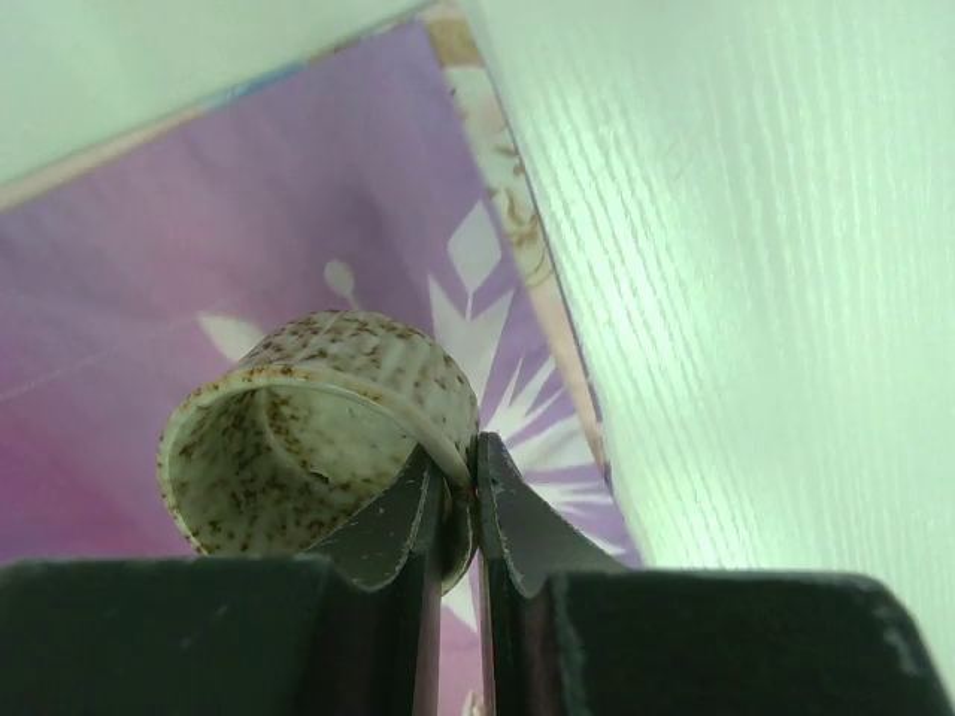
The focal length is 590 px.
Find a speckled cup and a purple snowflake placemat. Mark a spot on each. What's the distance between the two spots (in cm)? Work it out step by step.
Speckled cup: at (284, 446), depth ≈ 16.6 cm
Purple snowflake placemat: at (326, 193), depth ≈ 16.7 cm
Offset in the image plane ≈ 7.3 cm
Depth offset = 16.7 - 16.6 = 0.1 cm
Straight-line distance = √(offset in the image plane² + depth offset²) = √(7.3² + 0.1²) = 7.3 cm
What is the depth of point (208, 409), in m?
0.129
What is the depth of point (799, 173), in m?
0.174
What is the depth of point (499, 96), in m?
0.159
